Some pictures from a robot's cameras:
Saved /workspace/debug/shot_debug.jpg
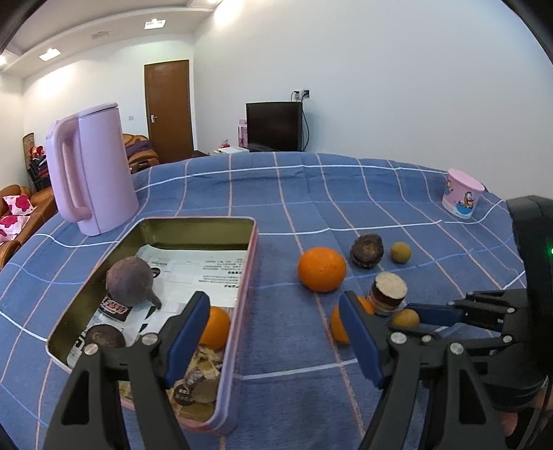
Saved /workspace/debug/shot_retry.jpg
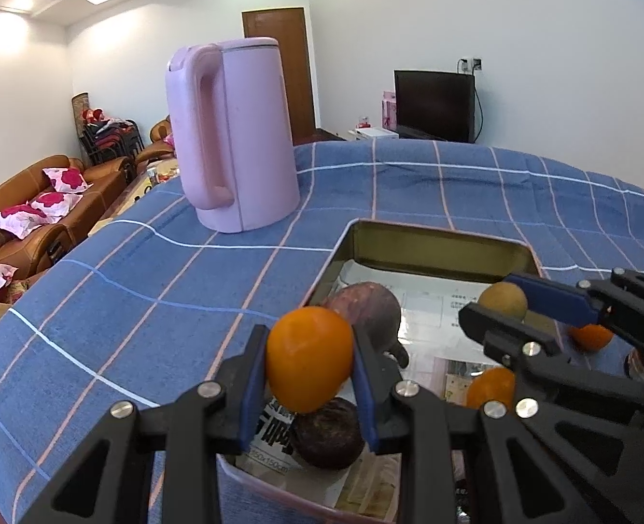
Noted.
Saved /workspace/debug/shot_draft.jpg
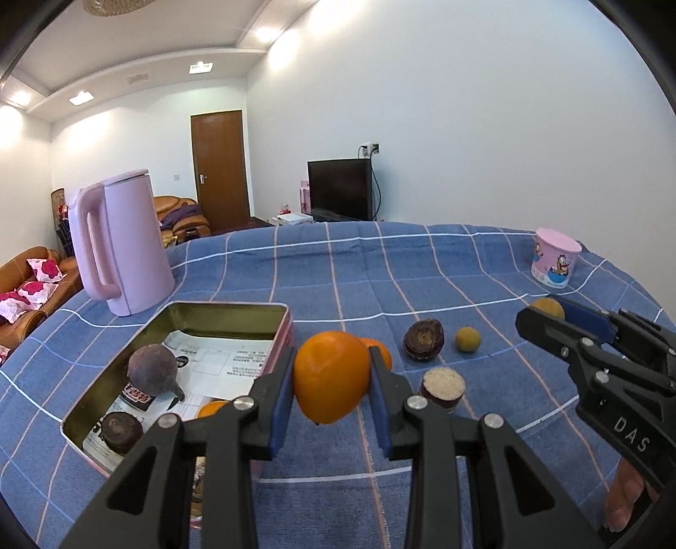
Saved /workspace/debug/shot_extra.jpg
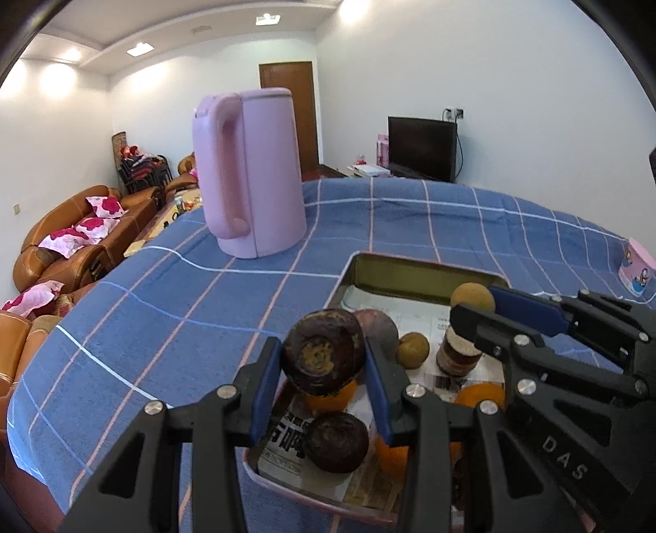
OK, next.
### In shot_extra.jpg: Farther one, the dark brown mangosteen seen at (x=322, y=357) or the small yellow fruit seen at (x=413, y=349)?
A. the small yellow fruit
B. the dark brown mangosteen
A

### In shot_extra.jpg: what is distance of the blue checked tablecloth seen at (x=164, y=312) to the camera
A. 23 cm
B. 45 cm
A

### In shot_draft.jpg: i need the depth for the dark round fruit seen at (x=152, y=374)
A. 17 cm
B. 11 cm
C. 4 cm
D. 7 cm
A

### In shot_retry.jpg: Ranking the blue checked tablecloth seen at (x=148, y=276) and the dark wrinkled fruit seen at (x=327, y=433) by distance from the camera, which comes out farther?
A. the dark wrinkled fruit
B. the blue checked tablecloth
B

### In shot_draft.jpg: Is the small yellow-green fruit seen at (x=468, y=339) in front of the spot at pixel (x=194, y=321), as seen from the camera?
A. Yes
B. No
A

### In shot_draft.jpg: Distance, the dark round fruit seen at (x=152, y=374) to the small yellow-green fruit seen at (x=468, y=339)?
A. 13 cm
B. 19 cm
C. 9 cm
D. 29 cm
D

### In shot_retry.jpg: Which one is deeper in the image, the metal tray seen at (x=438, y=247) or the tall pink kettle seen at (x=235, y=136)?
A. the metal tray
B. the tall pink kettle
B

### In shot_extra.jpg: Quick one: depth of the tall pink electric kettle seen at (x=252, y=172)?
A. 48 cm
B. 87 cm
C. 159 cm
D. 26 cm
D

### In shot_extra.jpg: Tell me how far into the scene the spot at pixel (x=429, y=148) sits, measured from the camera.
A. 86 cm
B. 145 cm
B

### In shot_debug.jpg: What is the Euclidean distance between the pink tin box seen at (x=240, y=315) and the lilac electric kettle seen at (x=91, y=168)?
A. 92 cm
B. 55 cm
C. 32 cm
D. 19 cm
C

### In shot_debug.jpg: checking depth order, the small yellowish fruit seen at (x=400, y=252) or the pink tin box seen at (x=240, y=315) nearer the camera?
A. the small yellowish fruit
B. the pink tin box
B

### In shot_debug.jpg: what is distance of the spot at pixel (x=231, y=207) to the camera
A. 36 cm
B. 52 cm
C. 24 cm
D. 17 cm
A

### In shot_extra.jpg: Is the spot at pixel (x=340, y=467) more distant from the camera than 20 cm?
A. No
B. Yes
A

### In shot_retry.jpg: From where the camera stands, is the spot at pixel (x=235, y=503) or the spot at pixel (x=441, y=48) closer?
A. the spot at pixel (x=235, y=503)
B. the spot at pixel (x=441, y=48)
A

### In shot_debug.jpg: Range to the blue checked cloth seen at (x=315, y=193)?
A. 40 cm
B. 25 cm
A

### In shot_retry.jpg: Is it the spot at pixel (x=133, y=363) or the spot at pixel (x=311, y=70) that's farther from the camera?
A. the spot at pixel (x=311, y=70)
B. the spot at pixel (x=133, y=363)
A

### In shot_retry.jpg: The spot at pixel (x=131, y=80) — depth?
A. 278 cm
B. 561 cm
A

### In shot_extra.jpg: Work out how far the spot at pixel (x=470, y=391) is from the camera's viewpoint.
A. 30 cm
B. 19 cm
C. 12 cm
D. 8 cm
C

